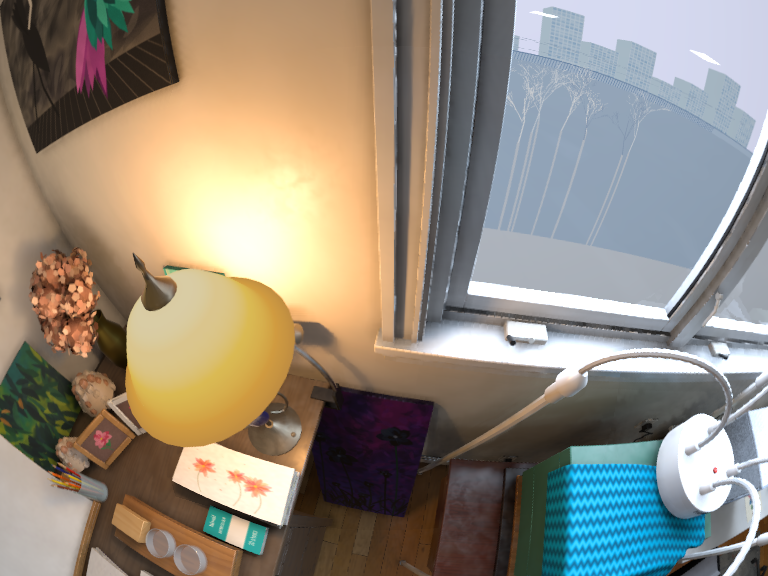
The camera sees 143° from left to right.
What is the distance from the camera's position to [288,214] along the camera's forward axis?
1.601 ft

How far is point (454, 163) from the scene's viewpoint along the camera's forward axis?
408 mm

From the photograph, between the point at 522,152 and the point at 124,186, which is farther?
the point at 522,152

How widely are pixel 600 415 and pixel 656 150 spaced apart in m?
17.883

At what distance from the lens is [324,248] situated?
53.0 cm

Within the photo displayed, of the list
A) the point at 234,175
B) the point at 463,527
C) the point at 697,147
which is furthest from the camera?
the point at 697,147

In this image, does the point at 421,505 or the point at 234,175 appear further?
the point at 421,505

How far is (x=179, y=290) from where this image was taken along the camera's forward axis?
0.360 metres

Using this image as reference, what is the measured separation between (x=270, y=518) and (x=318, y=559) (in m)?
1.072

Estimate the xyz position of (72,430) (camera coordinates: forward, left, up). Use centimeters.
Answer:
(64.5, 118.4, -54.2)

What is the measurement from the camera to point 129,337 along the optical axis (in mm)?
330

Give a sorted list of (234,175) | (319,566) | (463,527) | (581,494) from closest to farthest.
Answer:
(234,175)
(581,494)
(463,527)
(319,566)

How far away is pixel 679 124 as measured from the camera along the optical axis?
875.7 cm

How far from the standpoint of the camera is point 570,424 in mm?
922

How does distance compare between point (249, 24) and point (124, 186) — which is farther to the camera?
point (124, 186)

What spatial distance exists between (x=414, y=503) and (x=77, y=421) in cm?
164.1

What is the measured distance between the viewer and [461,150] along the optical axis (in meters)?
0.391

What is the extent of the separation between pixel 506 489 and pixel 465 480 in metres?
0.140

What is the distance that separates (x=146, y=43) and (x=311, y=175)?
359mm

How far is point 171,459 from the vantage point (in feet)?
2.172

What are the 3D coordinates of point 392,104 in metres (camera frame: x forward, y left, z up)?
(0.304, -0.010, 0.206)

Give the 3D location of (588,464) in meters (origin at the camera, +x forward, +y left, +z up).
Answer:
(0.519, -0.472, -0.407)

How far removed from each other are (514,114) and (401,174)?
14.887m
